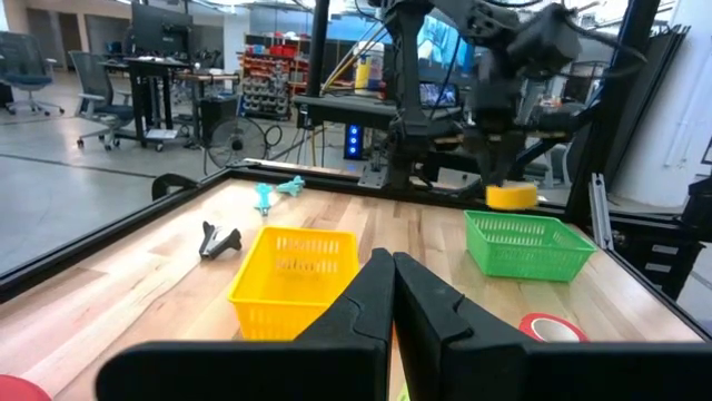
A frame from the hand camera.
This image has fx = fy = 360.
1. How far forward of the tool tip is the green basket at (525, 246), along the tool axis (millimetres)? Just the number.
338
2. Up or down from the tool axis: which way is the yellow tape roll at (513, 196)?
down
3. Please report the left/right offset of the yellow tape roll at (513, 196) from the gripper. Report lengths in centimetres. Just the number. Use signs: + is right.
18.0
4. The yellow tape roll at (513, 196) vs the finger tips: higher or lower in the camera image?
higher
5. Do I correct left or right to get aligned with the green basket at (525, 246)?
right
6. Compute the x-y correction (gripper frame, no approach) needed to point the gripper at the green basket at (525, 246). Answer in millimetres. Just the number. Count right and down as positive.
212, 163
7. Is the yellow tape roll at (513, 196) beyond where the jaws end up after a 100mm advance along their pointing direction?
yes
